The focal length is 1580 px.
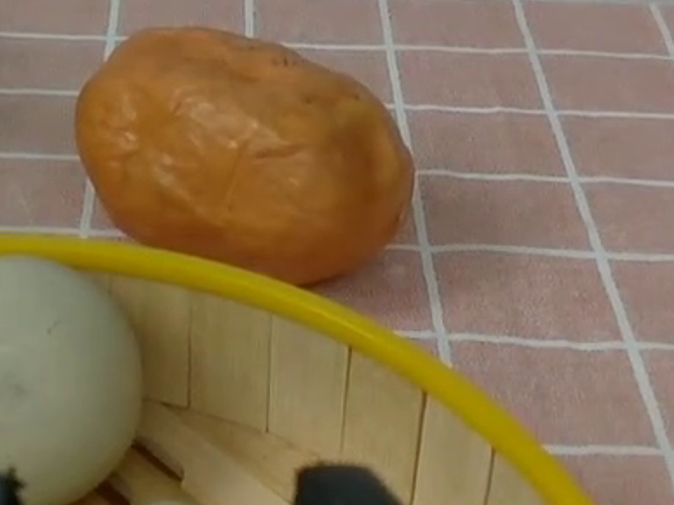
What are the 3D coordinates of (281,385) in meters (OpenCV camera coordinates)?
(-0.012, 0.028, 0.336)

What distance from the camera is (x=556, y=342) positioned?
43.1 cm

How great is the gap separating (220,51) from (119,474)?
0.455ft

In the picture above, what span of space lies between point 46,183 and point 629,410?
0.180 metres

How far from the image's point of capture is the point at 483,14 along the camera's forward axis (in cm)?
58.8

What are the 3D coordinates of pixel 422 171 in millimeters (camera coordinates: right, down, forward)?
(26, -25, 494)

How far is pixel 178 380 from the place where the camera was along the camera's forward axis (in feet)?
1.126

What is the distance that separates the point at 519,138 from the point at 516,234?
55 millimetres

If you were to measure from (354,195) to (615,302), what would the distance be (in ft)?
0.289

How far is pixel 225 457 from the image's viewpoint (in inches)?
13.35

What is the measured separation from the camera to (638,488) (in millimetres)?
388

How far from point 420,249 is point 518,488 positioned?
167 mm

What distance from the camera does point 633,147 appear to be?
20.37 inches

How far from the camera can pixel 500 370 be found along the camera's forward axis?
1.374 ft

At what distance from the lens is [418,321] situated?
43.3 cm

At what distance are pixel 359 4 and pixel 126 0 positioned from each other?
8.6 centimetres

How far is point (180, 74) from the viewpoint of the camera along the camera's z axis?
16.37 inches

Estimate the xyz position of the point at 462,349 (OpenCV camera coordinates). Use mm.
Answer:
(32, 25, 424)
